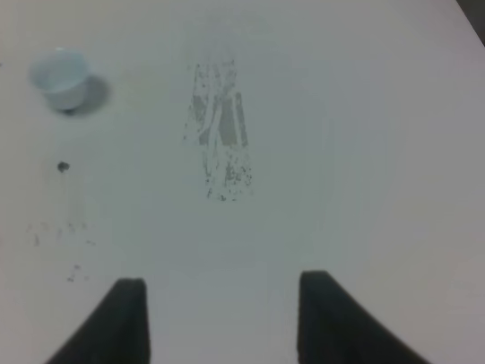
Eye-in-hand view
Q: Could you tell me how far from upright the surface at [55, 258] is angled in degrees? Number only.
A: 90
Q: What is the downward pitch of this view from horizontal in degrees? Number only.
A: 53
